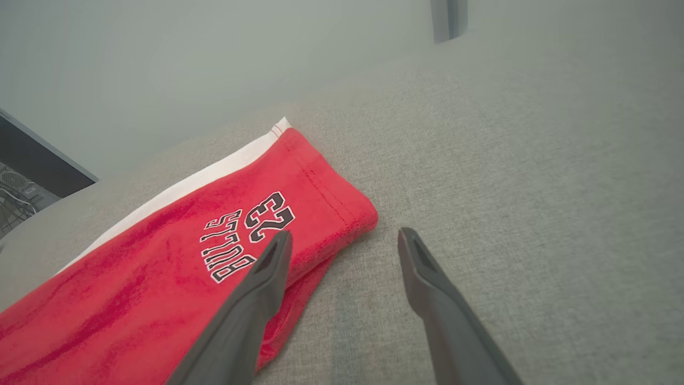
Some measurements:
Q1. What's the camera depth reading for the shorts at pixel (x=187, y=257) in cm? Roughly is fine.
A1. It's 17 cm away.

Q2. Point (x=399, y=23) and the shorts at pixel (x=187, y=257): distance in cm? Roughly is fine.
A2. Roughly 54 cm.

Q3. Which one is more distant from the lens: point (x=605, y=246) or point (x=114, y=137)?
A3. It would be point (x=114, y=137).

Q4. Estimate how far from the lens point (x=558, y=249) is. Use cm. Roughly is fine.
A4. Roughly 11 cm from the viewpoint.

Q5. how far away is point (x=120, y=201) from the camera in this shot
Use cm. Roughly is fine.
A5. Roughly 29 cm.

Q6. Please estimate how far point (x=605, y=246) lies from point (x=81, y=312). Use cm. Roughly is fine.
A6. I'd say 28 cm.

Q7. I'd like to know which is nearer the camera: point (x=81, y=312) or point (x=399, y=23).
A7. Closer: point (x=81, y=312)

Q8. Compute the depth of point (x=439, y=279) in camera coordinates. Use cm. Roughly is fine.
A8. It's 8 cm away.

